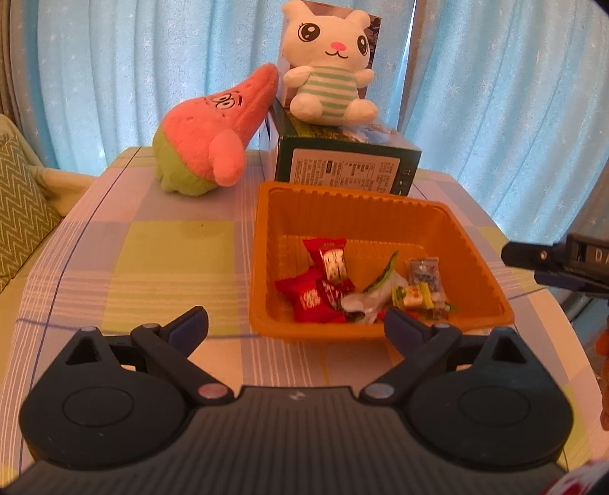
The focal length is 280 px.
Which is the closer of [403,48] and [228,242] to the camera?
[228,242]

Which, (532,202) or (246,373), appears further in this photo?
(532,202)

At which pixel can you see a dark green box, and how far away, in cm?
[343, 167], 35.6 cm

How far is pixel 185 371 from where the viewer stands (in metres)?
0.066

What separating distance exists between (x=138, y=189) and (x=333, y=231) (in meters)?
0.313

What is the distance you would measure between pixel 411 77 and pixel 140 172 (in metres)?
0.579

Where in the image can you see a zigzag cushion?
(19,205)

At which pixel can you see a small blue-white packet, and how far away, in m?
(423,270), 0.324 m

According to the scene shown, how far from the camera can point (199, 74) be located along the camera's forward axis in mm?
586

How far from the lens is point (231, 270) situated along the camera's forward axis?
316 mm

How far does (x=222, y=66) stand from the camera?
1.953ft

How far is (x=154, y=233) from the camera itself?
0.338 meters

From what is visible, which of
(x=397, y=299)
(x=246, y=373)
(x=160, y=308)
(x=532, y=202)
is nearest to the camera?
(x=246, y=373)

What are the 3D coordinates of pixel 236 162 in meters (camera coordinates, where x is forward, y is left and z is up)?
(0.353, 0.078, 0.101)

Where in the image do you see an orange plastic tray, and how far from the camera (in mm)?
(476, 262), 293 mm

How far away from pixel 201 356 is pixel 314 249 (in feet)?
0.517

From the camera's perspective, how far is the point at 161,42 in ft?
1.677

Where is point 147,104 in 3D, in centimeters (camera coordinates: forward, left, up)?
(63.9, 40.9, 37.6)

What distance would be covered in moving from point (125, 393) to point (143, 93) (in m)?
0.811

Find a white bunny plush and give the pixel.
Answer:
[331, 64]

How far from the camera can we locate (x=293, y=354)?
0.252 meters

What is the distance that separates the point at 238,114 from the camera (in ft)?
1.283
